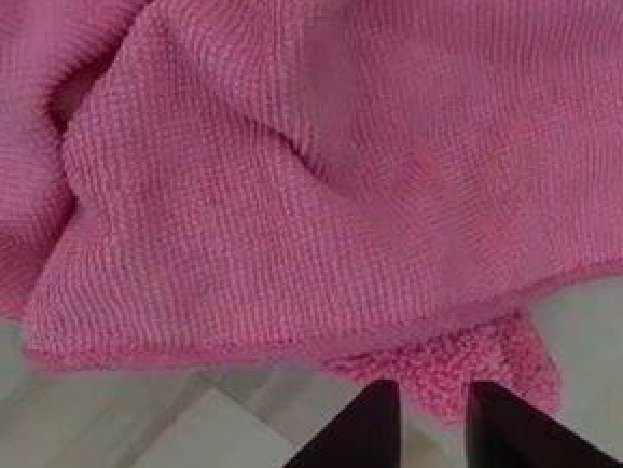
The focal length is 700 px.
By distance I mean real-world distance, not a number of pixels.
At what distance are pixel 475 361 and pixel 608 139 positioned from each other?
0.071 meters

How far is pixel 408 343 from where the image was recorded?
0.156m

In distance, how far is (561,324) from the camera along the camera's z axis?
0.192m

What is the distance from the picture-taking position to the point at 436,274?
153 millimetres

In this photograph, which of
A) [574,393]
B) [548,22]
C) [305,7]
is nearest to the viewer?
[305,7]

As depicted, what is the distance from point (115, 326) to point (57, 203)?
0.030 meters

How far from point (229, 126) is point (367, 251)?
1.61 inches

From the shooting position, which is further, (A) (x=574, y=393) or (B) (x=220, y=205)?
(A) (x=574, y=393)

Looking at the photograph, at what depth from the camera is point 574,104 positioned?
0.582 feet

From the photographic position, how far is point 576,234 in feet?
0.597

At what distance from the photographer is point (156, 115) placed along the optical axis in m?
0.153

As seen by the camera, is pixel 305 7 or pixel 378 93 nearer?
pixel 305 7

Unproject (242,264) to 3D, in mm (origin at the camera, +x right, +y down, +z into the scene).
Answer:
(-15, 7, 156)

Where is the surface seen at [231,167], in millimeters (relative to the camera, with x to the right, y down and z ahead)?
(-17, -14, 158)

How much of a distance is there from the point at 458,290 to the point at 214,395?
0.078 metres

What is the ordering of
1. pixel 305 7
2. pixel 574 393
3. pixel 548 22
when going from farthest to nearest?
pixel 574 393 > pixel 548 22 > pixel 305 7

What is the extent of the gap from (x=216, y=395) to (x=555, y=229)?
0.334 feet

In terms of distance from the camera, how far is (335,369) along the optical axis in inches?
6.27

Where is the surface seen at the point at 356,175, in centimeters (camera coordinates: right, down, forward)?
(1.1, -1.3, 16.6)

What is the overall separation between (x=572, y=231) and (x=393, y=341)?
0.065 m

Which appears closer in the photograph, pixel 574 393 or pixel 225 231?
pixel 225 231

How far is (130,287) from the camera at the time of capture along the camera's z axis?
15.5 centimetres

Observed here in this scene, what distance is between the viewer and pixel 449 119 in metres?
0.175
